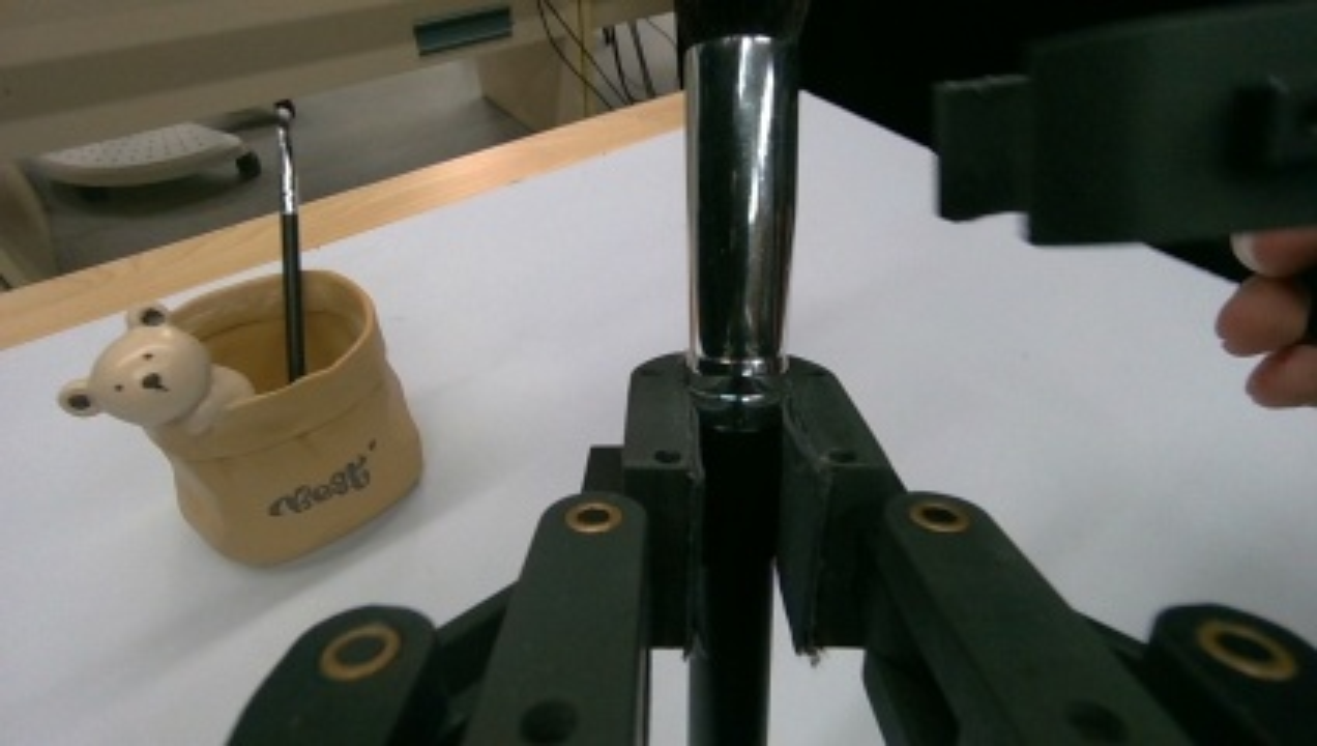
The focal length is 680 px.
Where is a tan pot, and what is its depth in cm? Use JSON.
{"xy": [302, 461], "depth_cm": 21.8}
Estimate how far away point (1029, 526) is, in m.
0.26
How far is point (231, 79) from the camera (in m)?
1.21
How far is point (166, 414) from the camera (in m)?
0.18
